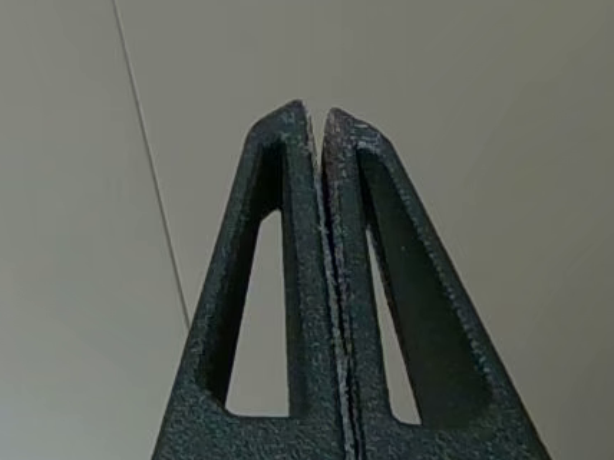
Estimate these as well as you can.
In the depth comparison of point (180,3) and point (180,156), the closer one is point (180,3).
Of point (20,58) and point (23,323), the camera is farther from point (23,323).
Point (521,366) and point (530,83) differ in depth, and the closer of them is point (530,83).
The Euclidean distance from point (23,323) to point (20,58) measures 6.6 in.
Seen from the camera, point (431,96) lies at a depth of 12.4 in.
